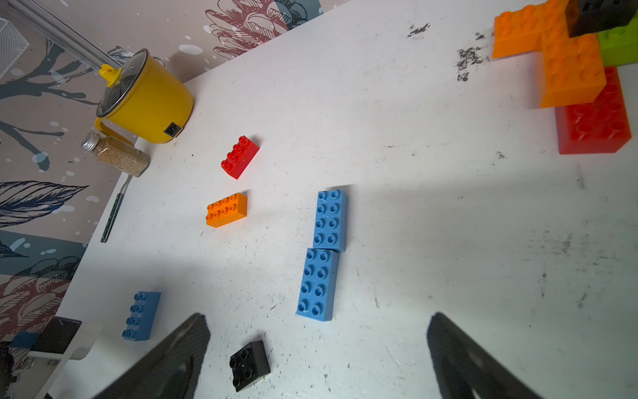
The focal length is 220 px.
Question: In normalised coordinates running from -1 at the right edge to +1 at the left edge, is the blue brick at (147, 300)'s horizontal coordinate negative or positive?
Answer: positive

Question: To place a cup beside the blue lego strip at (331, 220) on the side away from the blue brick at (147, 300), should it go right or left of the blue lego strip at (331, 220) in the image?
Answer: right

